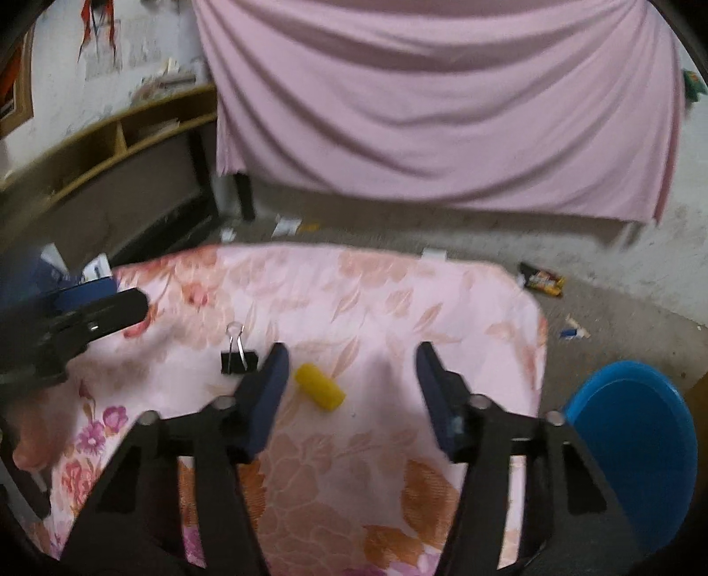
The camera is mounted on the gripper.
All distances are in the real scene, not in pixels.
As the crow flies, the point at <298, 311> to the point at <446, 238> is 96.7 centimeters.
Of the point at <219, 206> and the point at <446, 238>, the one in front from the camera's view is the point at <446, 238>.
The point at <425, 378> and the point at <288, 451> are 8.0 centimeters apart.
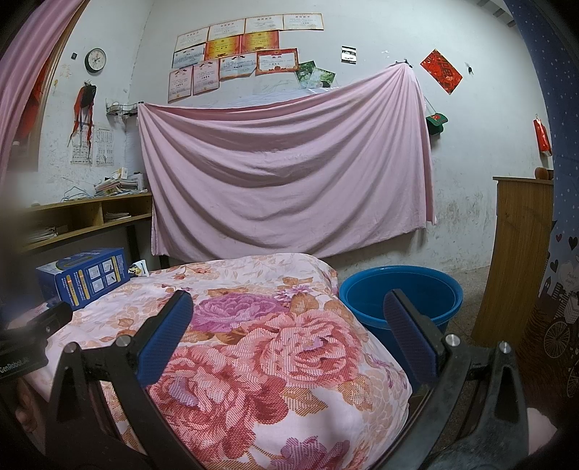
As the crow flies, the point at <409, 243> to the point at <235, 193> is 114.7 centimeters.
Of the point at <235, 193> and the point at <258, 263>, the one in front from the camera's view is the point at <258, 263>.
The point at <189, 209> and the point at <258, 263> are 91.8 centimeters apart.
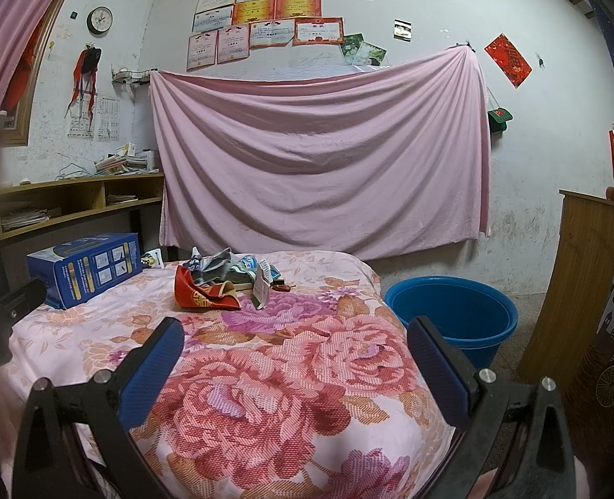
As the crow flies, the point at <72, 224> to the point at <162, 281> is 73.0 centimeters.
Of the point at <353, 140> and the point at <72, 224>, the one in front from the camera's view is the point at <72, 224>.
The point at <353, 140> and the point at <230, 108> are 65.2 centimeters apart.
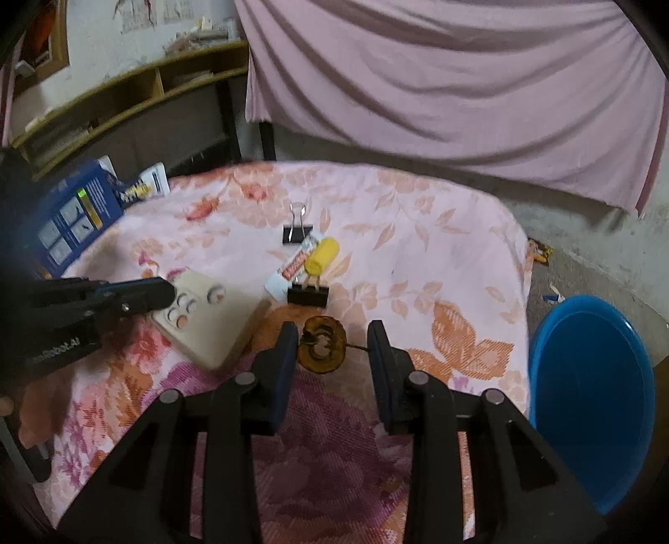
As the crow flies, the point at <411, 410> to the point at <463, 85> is 95.3 centimeters.
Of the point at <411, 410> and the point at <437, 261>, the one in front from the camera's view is the point at <411, 410>.
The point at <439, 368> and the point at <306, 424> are 7.3 centimeters apart.
